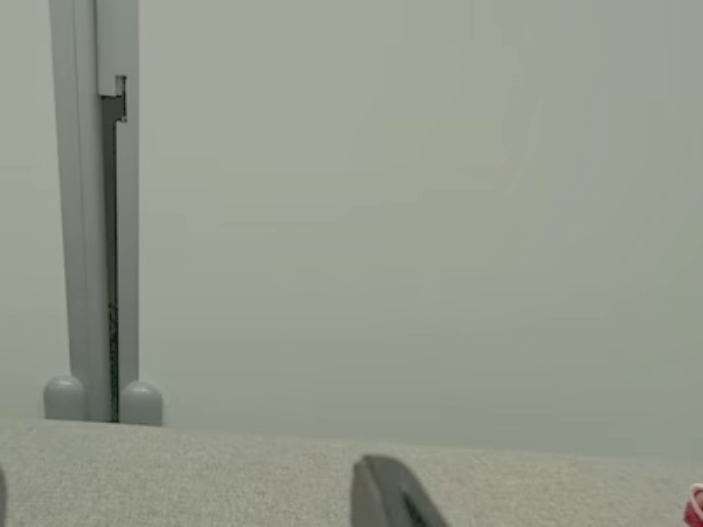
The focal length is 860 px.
nearer to lens (the spot at pixel (51, 468) / the spot at pixel (522, 51)) ... The spot at pixel (51, 468).
line length the spot at pixel (380, 378) to the spot at pixel (181, 326) ... 184 mm.
measured distance the spot at pixel (413, 437) to the spot at pixel (522, 51) ... 334 mm.
the spot at pixel (380, 378) depth value ... 789 mm.
